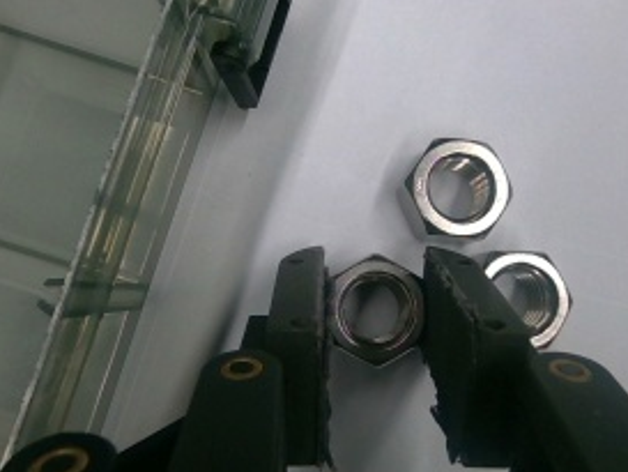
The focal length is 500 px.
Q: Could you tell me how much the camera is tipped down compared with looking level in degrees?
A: 83
